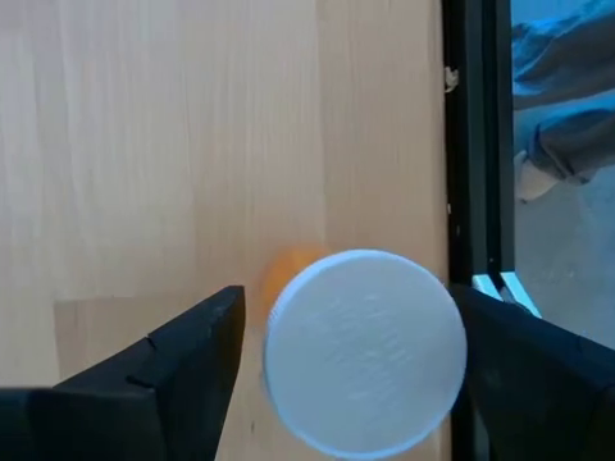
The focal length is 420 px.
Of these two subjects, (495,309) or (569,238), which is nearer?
(495,309)

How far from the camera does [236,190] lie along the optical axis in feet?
0.477

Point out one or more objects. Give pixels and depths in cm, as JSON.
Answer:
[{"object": "black frame rail", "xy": [477, 141], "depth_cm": 15.9}]

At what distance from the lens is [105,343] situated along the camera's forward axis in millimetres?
138

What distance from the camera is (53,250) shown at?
0.133 metres

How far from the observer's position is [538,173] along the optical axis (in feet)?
3.425

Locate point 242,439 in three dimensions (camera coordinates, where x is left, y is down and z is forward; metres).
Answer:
(0.024, 0.077, 0.151)

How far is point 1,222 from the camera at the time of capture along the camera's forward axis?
0.130m

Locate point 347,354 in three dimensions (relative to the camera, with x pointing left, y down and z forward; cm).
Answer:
(-0.9, 2.6, 8.8)

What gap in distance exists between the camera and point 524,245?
1092 mm

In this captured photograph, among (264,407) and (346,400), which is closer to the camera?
(346,400)

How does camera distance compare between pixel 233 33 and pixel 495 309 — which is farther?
pixel 233 33

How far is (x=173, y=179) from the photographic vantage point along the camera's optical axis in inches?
5.53

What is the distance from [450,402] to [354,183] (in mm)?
86

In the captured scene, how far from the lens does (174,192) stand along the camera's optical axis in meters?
0.141

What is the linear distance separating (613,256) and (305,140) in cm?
131.6

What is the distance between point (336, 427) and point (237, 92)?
11.0cm

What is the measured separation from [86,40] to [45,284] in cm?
8.1
